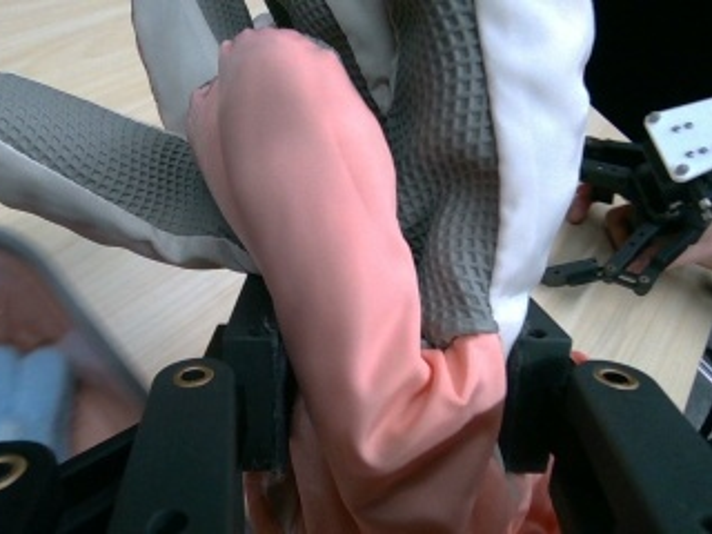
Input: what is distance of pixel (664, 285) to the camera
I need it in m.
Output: Approximately 0.452 m.
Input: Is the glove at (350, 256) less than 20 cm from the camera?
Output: Yes.
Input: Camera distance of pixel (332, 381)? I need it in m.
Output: I'd say 0.068 m.
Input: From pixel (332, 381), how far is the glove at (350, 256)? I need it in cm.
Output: My estimate is 1.8 cm.
